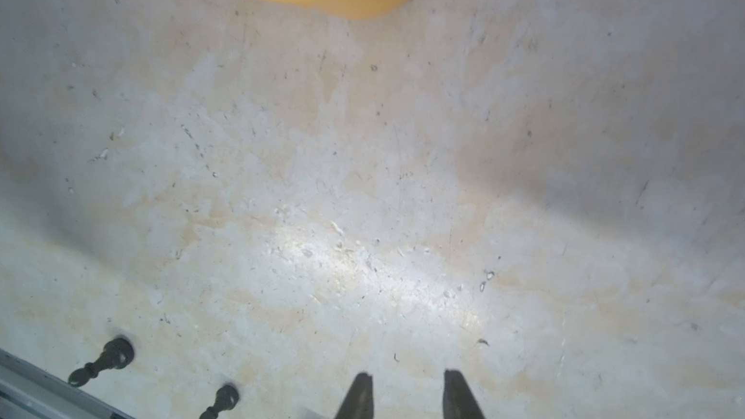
Relative to the gripper, the pawn near (117, 353) is on the left.
Counting only the direction the gripper points, the pawn near (117, 353) is ahead of the jaw tips by nine centimetres.
